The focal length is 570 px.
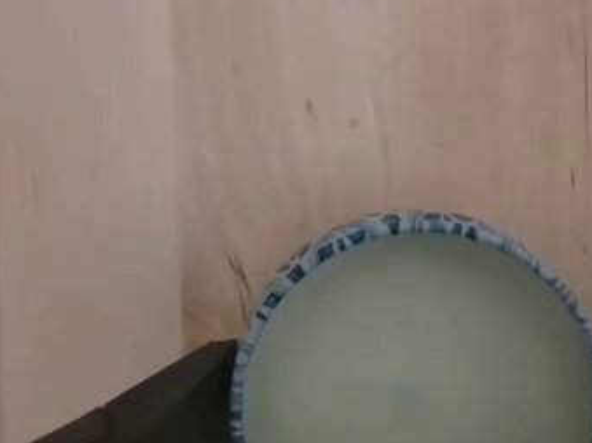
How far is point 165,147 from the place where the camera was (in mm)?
128

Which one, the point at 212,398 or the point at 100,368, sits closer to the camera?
the point at 212,398

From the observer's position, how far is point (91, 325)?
0.426 ft

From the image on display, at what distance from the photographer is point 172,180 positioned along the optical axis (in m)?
0.13

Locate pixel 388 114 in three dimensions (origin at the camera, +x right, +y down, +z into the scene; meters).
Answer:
(0.020, -0.023, 0.121)

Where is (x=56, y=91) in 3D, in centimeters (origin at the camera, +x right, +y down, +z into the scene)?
(-5.2, -2.8, 13.2)

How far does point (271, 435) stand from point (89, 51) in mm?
92

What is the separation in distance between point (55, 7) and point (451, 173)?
93 mm

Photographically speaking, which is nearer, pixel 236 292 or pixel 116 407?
pixel 116 407

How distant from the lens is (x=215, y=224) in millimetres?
126

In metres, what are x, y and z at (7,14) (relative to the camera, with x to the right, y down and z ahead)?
(-0.062, -0.045, 0.134)

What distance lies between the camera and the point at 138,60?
0.424 feet

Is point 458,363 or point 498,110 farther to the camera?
point 498,110

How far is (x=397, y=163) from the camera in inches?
4.75

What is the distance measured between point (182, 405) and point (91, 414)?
1.1cm

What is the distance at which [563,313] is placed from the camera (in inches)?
3.25

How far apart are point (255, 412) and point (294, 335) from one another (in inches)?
0.54

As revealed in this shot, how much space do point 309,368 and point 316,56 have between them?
68mm

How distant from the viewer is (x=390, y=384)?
0.09 m

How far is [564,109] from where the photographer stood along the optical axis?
11.6 cm
